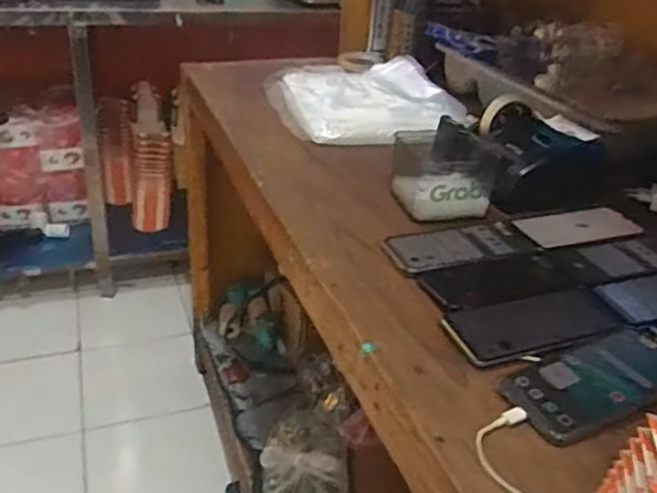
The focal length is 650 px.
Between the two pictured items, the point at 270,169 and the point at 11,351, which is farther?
the point at 11,351

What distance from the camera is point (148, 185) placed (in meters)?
1.984

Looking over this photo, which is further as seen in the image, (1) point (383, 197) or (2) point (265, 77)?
(2) point (265, 77)

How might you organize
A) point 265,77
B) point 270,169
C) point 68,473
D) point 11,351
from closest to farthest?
point 270,169 < point 265,77 < point 68,473 < point 11,351

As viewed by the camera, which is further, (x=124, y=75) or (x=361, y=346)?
(x=124, y=75)

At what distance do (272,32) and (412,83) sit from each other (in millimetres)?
668

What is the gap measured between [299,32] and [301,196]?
0.924 m

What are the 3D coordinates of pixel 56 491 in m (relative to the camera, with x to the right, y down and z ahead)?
(-0.583, 0.527, 1.394)

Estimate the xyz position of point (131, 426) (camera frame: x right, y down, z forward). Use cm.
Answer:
(-47.6, 43.6, 156.8)

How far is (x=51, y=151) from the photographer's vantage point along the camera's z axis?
6.218 feet

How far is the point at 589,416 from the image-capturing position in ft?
1.704

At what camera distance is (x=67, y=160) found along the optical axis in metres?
1.923

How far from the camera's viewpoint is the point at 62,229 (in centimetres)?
200.5

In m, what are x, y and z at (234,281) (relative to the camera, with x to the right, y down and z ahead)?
(-0.233, 0.086, 1.609)

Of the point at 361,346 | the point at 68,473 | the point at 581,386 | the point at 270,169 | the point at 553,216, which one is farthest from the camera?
the point at 68,473

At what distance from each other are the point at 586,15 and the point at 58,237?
157.4 cm

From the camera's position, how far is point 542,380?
561mm

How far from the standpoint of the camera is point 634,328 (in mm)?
629

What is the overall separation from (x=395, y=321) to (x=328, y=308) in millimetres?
73

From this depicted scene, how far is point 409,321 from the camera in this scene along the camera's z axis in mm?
644

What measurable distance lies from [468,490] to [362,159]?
583mm

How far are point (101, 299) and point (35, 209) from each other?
34.0 centimetres

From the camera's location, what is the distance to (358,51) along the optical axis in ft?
4.665
